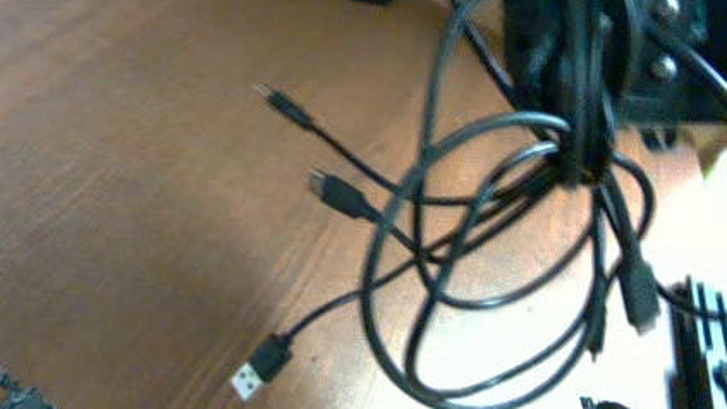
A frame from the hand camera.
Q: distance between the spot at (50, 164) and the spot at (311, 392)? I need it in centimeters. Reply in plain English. The real-world distance between the spot at (50, 164) and the spot at (311, 392) is approximately 25.6 cm.
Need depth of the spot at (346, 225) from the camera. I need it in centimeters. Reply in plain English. The spot at (346, 225) lies at roughly 46.5 cm from the camera.
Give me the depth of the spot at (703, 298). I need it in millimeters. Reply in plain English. Relative to the camera, the spot at (703, 298) sits at a depth of 541 mm.
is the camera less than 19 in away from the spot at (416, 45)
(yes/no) No.
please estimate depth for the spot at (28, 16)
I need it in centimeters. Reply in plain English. In camera coordinates, the spot at (28, 16) has a depth of 50.6 cm.
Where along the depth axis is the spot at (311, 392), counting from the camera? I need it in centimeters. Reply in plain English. The estimated depth of the spot at (311, 392) from the camera is 35.5 cm.
